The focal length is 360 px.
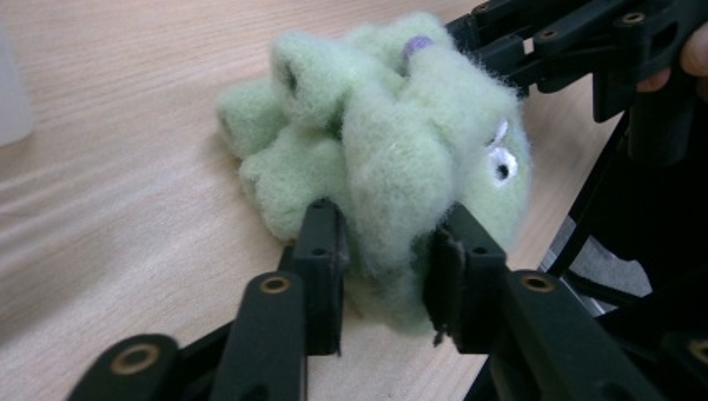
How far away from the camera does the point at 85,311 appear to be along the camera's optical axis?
0.275 feet

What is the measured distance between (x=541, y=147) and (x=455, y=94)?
14.7 centimetres

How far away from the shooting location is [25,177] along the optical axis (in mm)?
89

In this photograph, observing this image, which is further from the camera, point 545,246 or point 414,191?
point 545,246

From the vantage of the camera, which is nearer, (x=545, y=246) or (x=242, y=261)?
(x=242, y=261)

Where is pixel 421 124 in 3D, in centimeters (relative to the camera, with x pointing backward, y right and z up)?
(-8.9, 1.7, 1.9)

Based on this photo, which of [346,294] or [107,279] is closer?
[107,279]

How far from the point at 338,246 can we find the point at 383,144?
0.090 feet

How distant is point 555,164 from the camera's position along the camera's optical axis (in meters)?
0.212

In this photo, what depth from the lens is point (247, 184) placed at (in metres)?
0.110

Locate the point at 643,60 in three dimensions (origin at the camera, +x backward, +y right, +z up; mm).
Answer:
(-110, 89, 43)

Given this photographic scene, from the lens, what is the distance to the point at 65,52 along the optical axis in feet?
0.351

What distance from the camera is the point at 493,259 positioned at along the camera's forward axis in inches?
2.75

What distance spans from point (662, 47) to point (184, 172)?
15.5cm

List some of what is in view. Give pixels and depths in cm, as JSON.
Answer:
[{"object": "toy", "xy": [393, 126], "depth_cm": 8.9}]

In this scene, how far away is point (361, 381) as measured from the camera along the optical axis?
10.6 centimetres

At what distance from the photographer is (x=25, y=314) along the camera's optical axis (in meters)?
0.079

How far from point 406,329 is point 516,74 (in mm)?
96
